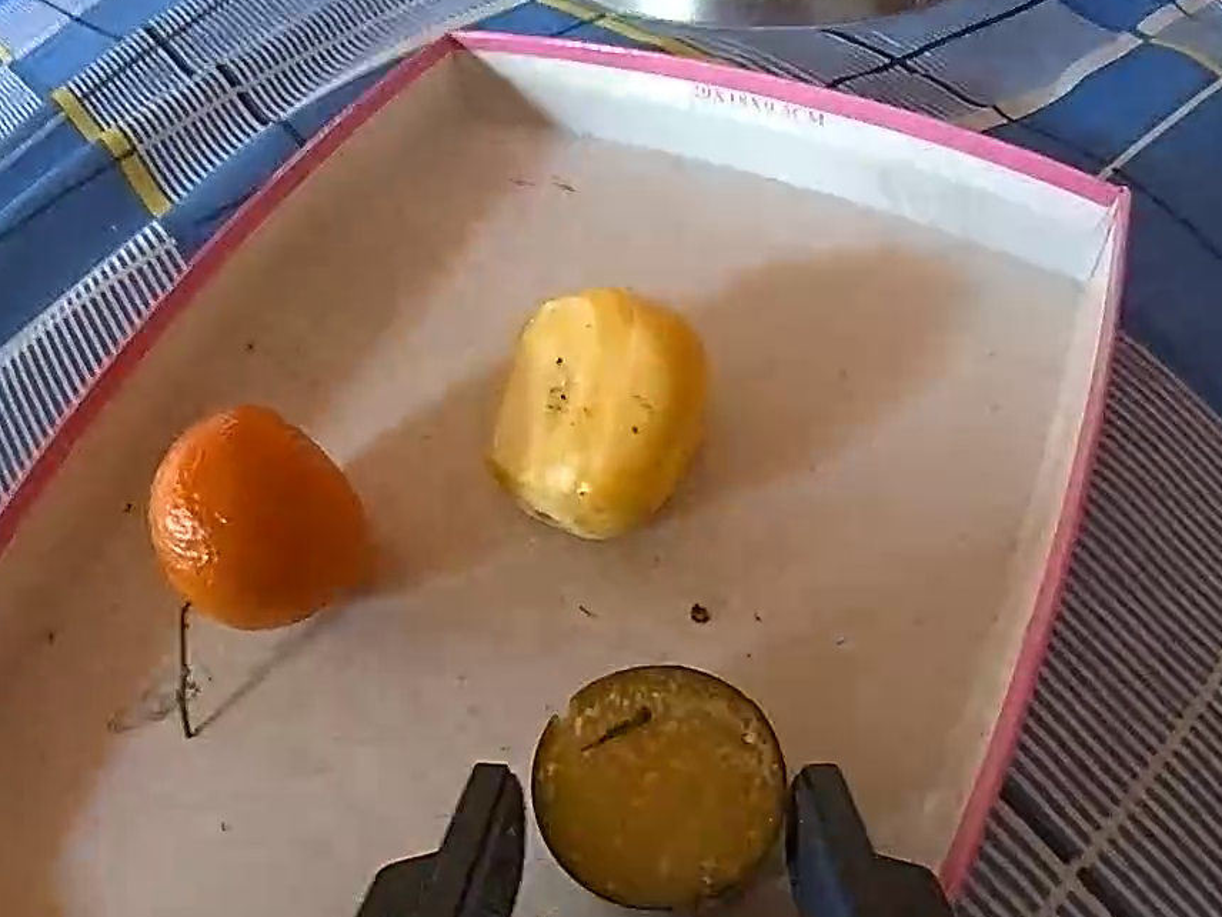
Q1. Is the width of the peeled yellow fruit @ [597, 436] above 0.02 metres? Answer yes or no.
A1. yes

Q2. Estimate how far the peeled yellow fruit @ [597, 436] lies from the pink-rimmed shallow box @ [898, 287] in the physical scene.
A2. roughly 0.087 metres

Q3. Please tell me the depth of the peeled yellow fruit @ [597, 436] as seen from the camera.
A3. roughly 0.149 metres

